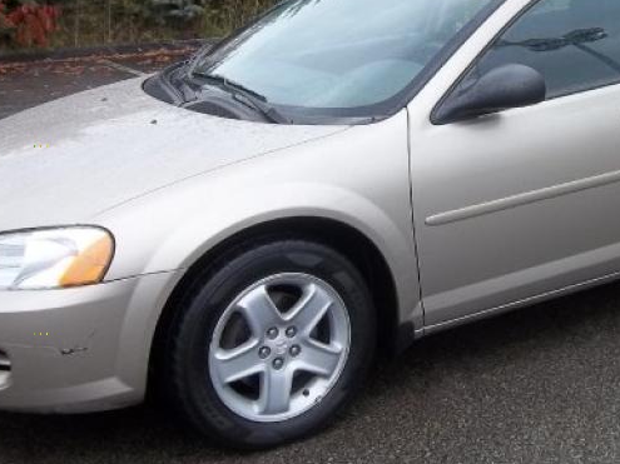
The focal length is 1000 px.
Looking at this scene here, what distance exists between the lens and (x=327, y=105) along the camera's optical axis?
132 inches

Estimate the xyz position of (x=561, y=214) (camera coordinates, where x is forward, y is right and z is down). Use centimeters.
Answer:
(340, 87, -6)

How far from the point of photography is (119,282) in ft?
9.18

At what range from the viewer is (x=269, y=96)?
11.5 ft

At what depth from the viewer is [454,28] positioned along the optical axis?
134 inches

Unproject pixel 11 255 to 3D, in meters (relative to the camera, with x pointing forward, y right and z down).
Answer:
(2.85, -0.81, 0.06)

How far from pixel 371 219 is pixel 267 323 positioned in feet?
1.46

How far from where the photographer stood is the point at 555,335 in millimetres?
3807

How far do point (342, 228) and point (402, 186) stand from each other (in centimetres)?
23

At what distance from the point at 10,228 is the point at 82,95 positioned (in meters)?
1.34

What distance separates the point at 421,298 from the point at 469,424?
0.43 meters

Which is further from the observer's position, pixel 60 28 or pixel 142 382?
pixel 60 28

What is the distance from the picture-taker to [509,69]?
3165 millimetres

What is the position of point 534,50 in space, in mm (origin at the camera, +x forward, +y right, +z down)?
(3436, 788, -640)

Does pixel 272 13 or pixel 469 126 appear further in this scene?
pixel 272 13

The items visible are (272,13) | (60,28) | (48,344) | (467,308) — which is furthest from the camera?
(60,28)

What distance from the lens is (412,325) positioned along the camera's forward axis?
327 cm

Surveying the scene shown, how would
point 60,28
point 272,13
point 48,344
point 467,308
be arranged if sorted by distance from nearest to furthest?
point 48,344 → point 467,308 → point 272,13 → point 60,28

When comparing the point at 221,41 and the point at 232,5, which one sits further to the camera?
the point at 232,5

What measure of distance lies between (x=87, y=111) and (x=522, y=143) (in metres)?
1.61

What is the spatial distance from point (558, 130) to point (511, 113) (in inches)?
7.4

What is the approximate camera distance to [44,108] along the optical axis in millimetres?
4066

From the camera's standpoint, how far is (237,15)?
13215 millimetres
